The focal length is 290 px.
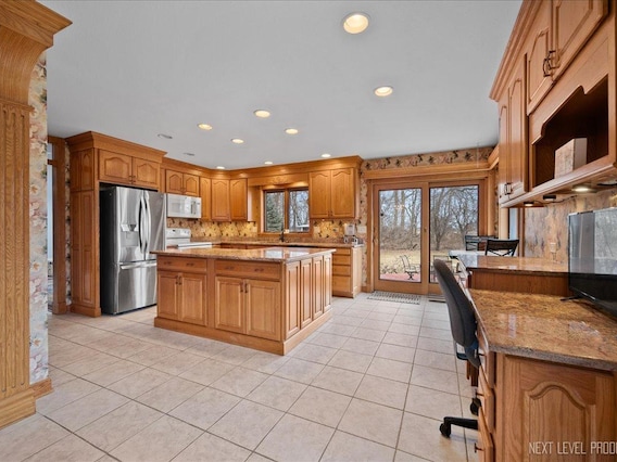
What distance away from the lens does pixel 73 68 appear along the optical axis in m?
2.31

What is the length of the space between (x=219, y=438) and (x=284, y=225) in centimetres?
468

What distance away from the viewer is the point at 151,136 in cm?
395

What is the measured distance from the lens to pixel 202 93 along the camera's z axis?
2719 millimetres

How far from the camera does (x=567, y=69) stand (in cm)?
130

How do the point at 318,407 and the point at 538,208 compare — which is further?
the point at 538,208

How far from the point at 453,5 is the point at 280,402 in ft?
8.92

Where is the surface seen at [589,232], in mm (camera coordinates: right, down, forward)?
(1382, 8, 1403)

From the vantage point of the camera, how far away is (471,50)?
205 centimetres

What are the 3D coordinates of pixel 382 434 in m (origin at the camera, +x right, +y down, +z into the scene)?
(0.44, 1.20, 1.68)

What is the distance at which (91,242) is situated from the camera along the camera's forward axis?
12.9ft

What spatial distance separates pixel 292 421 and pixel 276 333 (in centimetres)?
102

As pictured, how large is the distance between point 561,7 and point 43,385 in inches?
151

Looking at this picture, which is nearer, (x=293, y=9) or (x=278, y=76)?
(x=293, y=9)

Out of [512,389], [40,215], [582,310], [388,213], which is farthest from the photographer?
[388,213]

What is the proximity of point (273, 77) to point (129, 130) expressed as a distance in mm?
2435

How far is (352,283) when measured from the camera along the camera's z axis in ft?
16.2

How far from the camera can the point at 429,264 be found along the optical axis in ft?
16.6

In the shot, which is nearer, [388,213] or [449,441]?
[449,441]

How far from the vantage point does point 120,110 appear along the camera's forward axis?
10.2 feet

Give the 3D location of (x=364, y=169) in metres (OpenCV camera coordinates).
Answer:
(1.05, -1.15, 5.33)

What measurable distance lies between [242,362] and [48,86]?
307 centimetres

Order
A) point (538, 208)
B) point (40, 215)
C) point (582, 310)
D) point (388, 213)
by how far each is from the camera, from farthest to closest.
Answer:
point (388, 213) → point (538, 208) → point (40, 215) → point (582, 310)
